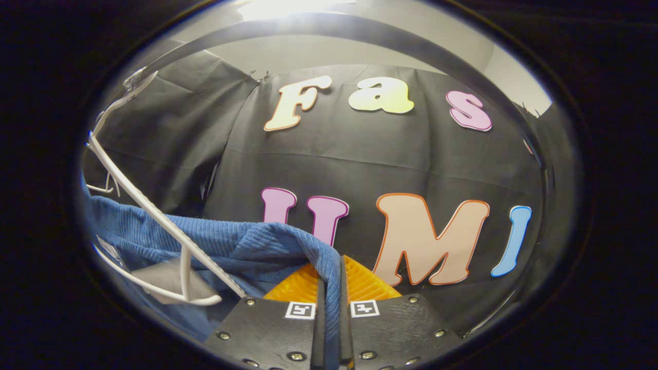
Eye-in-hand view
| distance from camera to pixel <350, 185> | 44.8 centimetres. |
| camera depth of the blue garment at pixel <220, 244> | 12.2 centimetres. |
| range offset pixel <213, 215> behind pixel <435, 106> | 15.6 centimetres. |
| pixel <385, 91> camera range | 49.5 centimetres. |
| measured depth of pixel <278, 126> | 59.2 centimetres. |
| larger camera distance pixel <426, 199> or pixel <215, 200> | Pixel <215, 200>. |
